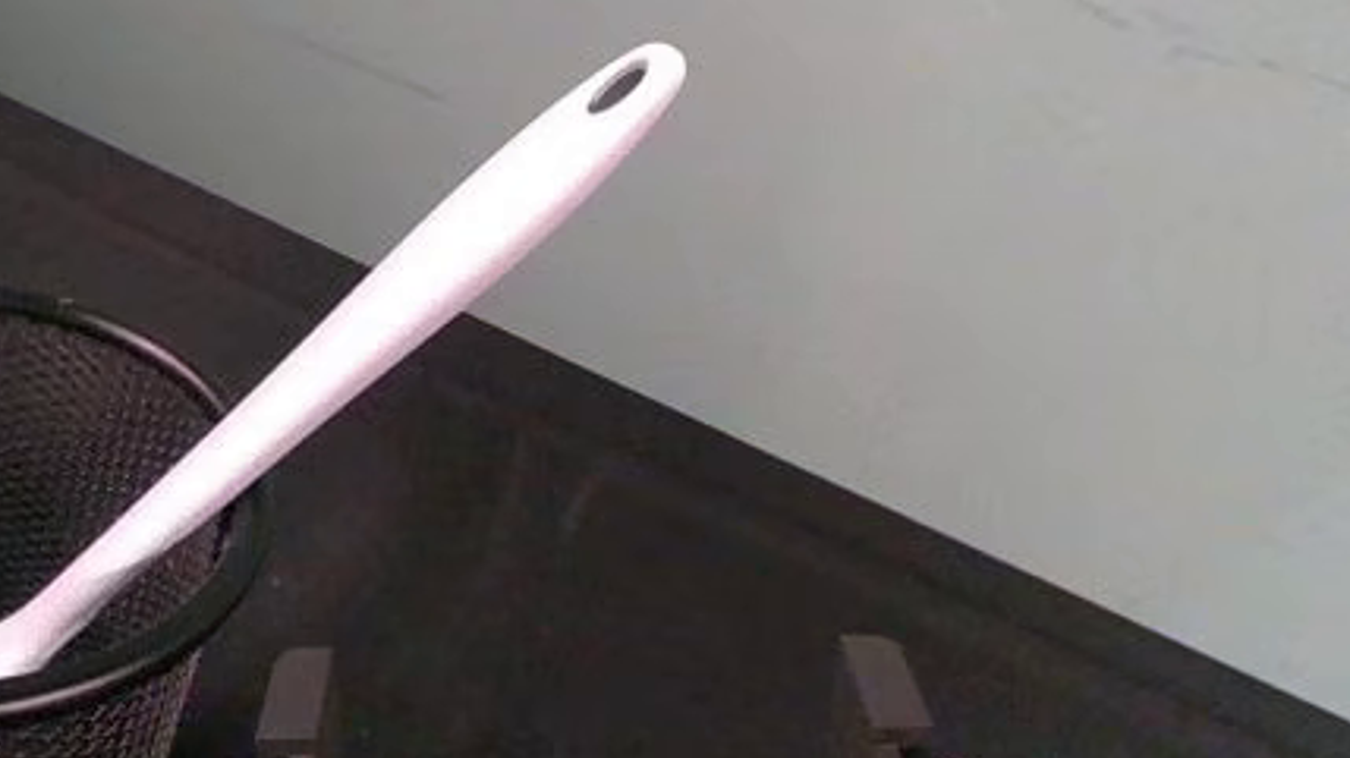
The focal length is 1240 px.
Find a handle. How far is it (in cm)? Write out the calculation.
Position in the image: (498, 215)
Endpoints: (16, 636), (682, 54)
Apparent size = sqrt((682 - 16)^2 + (636 - 54)^2) = 884 px
Actual size ≈ 12.8 cm
Depth = focal length * actual size / apparent size = 1240 * 12.8 / 884 = 18.0 cm
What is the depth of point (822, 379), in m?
0.751
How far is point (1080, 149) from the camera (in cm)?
65.7
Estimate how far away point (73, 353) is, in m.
0.214
